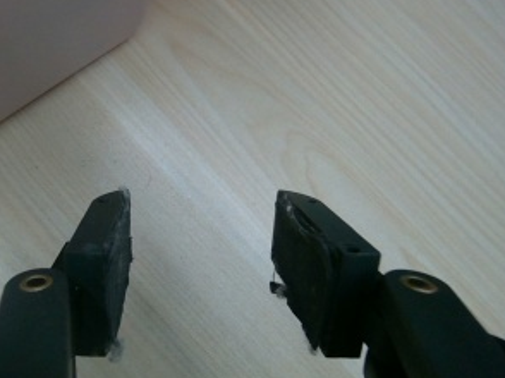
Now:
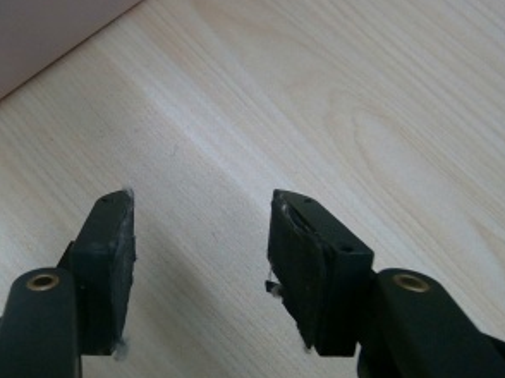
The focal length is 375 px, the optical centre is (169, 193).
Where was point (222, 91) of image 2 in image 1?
[193, 128]
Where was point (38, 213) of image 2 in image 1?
[22, 236]
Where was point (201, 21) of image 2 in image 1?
[176, 63]
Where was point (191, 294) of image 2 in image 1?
[160, 312]
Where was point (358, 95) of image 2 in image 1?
[310, 136]
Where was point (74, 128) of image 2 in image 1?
[58, 157]
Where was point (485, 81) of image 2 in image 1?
[415, 128]
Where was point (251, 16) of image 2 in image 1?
[220, 61]
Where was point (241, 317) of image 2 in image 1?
[204, 332]
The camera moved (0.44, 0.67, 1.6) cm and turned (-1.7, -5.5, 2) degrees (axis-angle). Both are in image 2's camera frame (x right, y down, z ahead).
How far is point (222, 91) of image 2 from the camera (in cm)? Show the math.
In image 1: (193, 128)
Lens distortion: small
With the camera's turn undone = (193, 128) rotated by (1.7, 5.5, -2) degrees = (227, 114)
Parallax in y = 114 - 91 = 23 px
Pixels from centre = 114 - 193 = -79 px
Depth = (focal length * move down - pixels from centre * move ahead) / parallax = (375 * 0.67 - (-79) * 1.6) / 23 = (251.25 - (-126.4)) / 23 = 377.65 / 23 = 16.4 cm
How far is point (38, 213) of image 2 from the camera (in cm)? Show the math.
In image 1: (22, 236)
Lens distortion: small
With the camera's turn undone = (22, 236) rotated by (1.7, 5.5, -2) degrees = (64, 228)
Parallax in x = 64 - 38 = 26 px
Pixels from centre = 64 - 169 = -105 px
Depth = (focal length * move right - pixels from centre * move ahead) / parallax = (375 * 0.44 - (-105) * 1.6) / 26 = (165 - (-168)) / 26 = 333 / 26 = 12.8 cm
